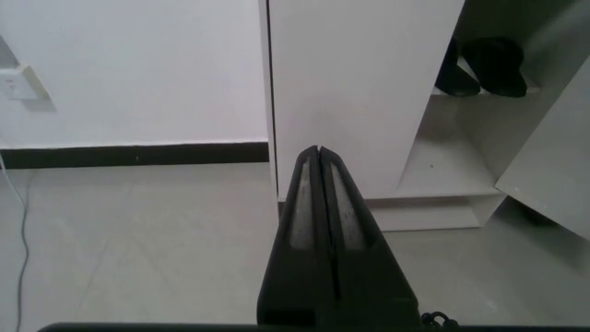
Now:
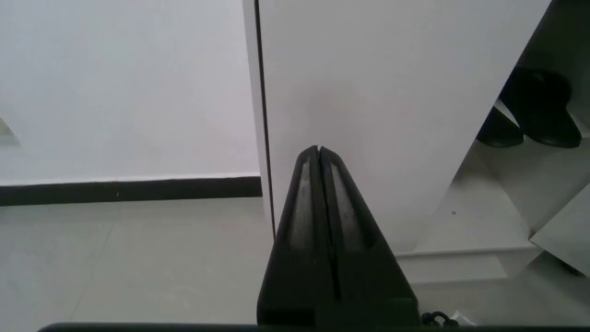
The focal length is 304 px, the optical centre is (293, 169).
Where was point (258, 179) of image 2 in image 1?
[266, 144]
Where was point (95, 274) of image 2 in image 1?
[121, 222]
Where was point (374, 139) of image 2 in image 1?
[358, 79]
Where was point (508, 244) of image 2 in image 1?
[476, 189]
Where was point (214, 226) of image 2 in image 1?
[224, 185]
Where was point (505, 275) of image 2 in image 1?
[477, 222]
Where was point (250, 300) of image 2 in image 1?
[257, 242]
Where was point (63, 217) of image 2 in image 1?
[89, 177]
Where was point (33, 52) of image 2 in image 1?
[76, 24]
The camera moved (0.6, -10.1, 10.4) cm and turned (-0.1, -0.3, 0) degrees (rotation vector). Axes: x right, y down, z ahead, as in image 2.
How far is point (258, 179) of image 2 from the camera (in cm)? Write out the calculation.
Match in image 1: (266, 144)
Lens distortion: small
With the camera's turn undone = (266, 144) rotated by (0.1, 0.3, 0) degrees = (268, 143)
Parallax in y = 143 - 179 = -36 px
Pixels from centre = 143 - 169 = -26 px
Depth = (focal length · move down - pixels from centre · move ahead) / parallax = (304 · (-10.1) - (-26) · 10.4) / (-36) = (-3070.4 - (-270.4)) / (-36) = -2800 / (-36) = 77.8 cm
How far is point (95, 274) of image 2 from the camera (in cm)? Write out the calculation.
Match in image 1: (121, 222)
Lens distortion: small
With the camera's turn undone = (121, 222) rotated by (0.1, 0.3, 0) degrees = (123, 221)
Parallax in y = 221 - 274 = -53 px
Pixels from centre = 221 - 169 = 52 px
Depth = (focal length · move down - pixels from centre · move ahead) / parallax = (304 · (-10.1) - 52 · 10.4) / (-53) = (-3070.4 - 540.8) / (-53) = -3611.2 / (-53) = 68.1 cm
